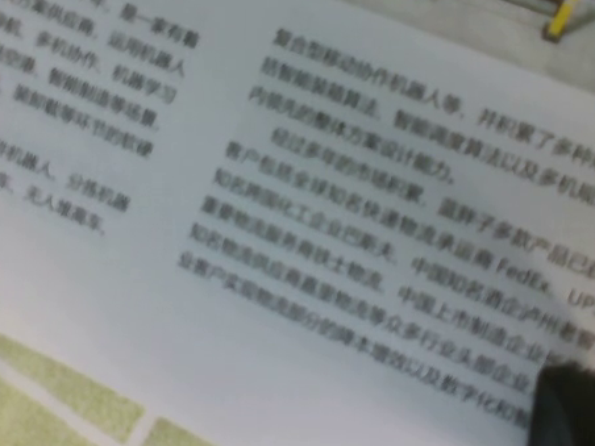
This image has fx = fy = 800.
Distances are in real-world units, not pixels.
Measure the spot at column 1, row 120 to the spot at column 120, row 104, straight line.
About 22 mm.

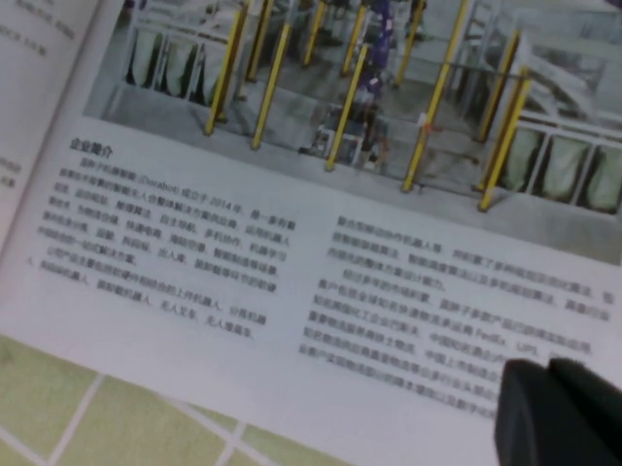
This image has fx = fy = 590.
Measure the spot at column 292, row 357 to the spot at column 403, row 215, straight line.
About 57 mm.

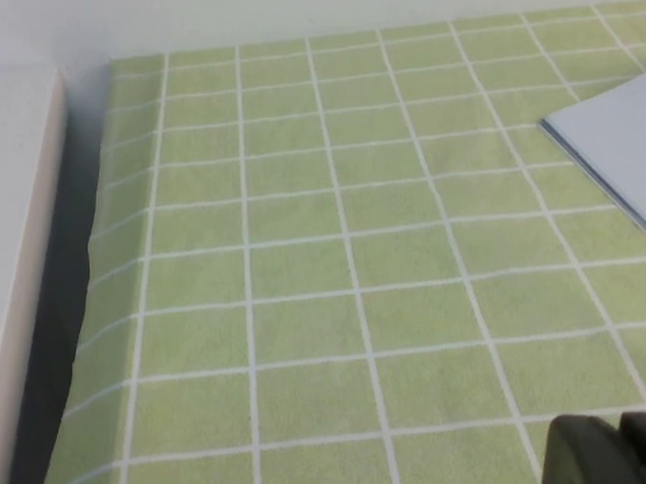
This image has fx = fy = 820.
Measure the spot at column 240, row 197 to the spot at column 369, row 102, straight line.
About 117 mm.

